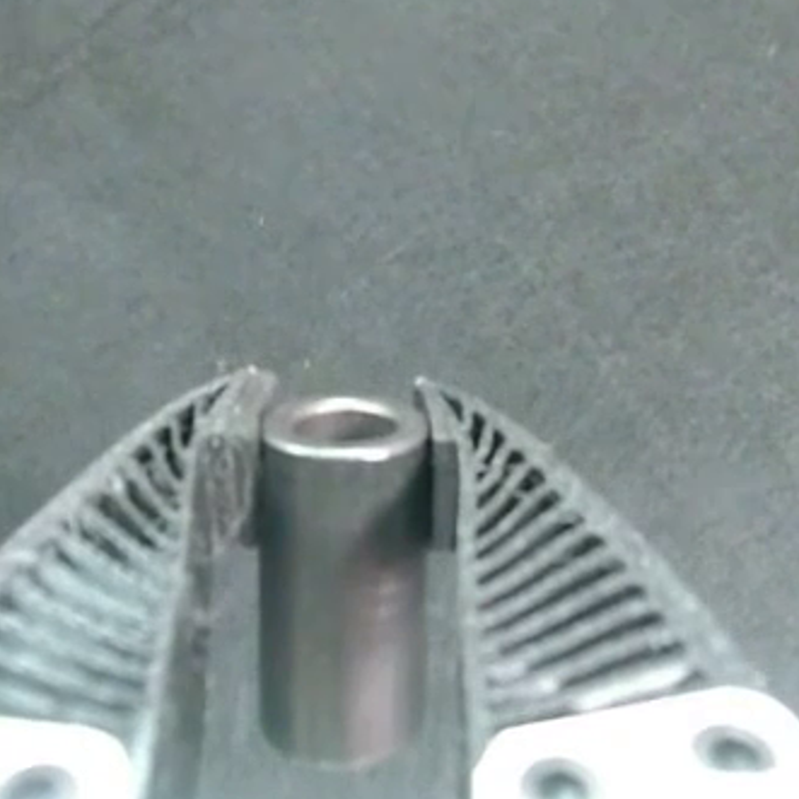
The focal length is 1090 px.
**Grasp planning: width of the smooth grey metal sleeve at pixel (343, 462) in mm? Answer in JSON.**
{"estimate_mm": 19}

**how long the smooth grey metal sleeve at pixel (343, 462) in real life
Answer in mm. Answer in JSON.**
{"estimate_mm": 42}

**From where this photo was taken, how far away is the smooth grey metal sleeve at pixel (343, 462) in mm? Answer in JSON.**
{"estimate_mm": 120}

